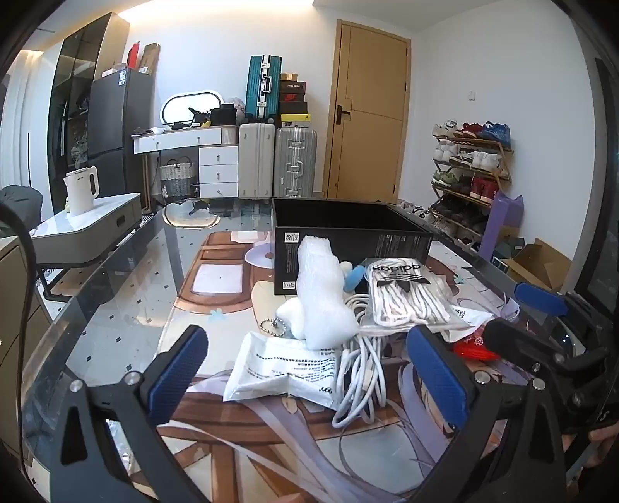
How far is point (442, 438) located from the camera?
10.4 centimetres

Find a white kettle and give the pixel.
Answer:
[81, 190]

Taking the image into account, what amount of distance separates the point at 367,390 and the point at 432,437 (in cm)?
6.9

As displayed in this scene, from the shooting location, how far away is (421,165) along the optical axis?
221.3 centimetres

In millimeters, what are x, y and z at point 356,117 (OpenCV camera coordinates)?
(517, -1502, 2210)

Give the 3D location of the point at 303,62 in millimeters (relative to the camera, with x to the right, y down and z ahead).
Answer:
(-47, -1983, 1826)

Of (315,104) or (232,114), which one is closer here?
(232,114)

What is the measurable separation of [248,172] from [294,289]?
6.069 feet

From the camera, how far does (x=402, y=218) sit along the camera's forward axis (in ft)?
0.990

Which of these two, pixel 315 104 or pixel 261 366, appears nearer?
pixel 261 366

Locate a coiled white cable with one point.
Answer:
[362, 372]

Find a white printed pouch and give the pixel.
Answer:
[282, 372]

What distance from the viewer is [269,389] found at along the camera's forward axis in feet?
0.425

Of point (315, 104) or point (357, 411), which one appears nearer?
point (357, 411)

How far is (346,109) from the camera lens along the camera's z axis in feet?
7.052

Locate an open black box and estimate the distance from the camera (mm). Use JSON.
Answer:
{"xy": [348, 248], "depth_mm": 233}

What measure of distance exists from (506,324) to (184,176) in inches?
87.49

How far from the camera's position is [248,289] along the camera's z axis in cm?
24.7

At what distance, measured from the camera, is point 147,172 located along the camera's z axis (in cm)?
184.7

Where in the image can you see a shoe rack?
[468, 174]

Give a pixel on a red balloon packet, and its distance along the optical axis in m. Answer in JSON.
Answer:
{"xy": [470, 350], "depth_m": 0.160}

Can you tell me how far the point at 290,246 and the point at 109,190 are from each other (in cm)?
237.1

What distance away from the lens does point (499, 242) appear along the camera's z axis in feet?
3.700
